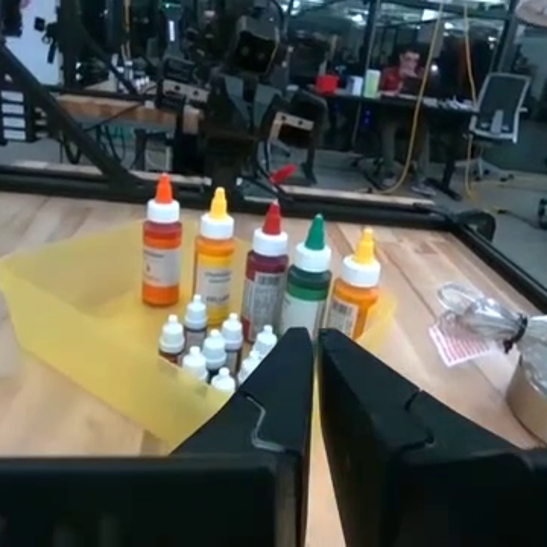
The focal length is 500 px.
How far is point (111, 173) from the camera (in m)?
0.718
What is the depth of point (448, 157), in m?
4.297
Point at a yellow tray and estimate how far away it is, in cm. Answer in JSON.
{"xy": [87, 327], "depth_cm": 30.9}
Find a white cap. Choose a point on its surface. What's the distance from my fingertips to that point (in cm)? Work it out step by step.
Where the fingertips would meet: pixel (323, 358), depth ≈ 10.9 cm
White cap: pixel (172, 335), depth ≈ 35.0 cm
Forward = object depth − fingertip depth = 35.0 − 10.9 = 24.1 cm
Right of the fingertips ≈ -8.3 cm
Down from the fingertips ≈ 2.5 cm
Straight-line distance = √(forward² + right² + down²) = √(24.1² + (-8.3)² + 2.5²) = 25.6 cm
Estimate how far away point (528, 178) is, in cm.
469.1
